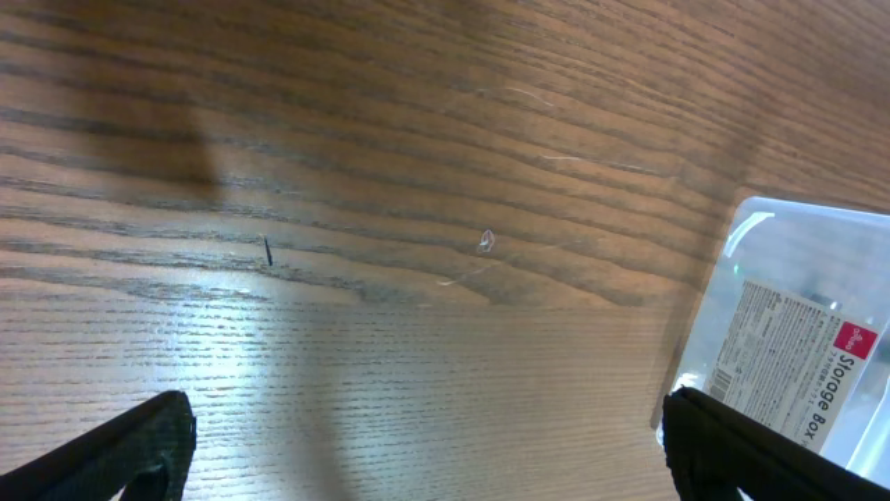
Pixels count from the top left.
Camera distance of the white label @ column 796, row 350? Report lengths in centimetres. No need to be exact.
20
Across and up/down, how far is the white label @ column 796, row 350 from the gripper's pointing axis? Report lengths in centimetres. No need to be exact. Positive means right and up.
+16, -6
